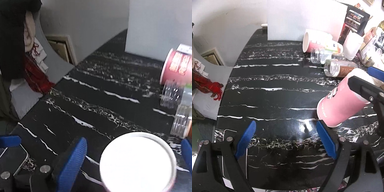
> Depth to the white board @ 188,23, please. Give it in m. Answer in JSON.
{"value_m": 0.298}
> Say which is more distant from the camera: the surface at 180,127 or the surface at 122,51. Answer in JSON.
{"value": "surface at 122,51"}
> How far back is the surface at 142,34 relative to the surface at 69,119, as seen by the camera? Give it in m. Answer in JSON.
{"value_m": 0.081}
> what's the gap in depth from the surface at 55,87 to the surface at 43,46
Give it in m. Answer in JSON.
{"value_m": 0.498}
> Depth reading at the surface at 135,188? Give it in m. Answer in JSON.
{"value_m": 0.091}
> Compute the norm of the vector from the surface at 122,51 to the white board @ 188,23. Give it in m. Answer in JSON.
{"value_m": 0.244}
